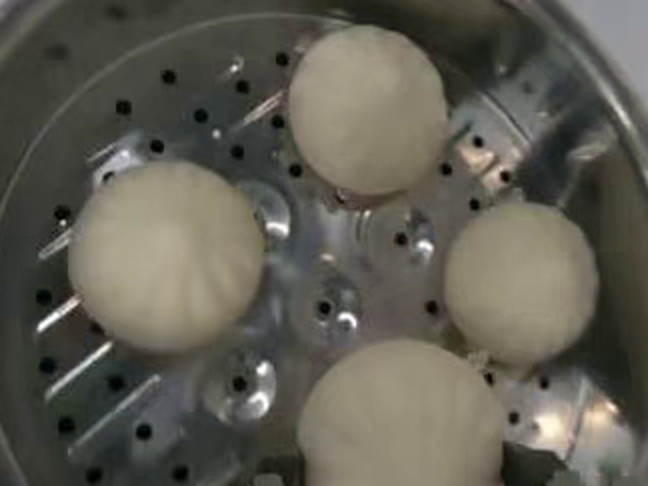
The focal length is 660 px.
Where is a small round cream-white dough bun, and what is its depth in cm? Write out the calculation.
Location: (165, 243)
Opposite edges: (100, 321), (233, 188)
Apparent span = √((233 − 100)² + (321 − 188)²) = 188 px
Real span ≈ 7.2 cm
Distance = focal length × real span ÷ apparent span = 660 × 7.2 ÷ 188 = 25.3 cm
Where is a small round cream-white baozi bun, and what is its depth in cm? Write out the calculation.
Location: (521, 273)
Opposite edges: (478, 217), (565, 347)
Apparent span = √((565 − 478)² + (347 − 217)²) = 156 px
Real span ≈ 6.9 cm
Distance = focal length × real span ÷ apparent span = 660 × 6.9 ÷ 156 = 29.2 cm
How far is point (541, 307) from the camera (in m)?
0.28
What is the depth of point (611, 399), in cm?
30.2
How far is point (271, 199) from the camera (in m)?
0.30
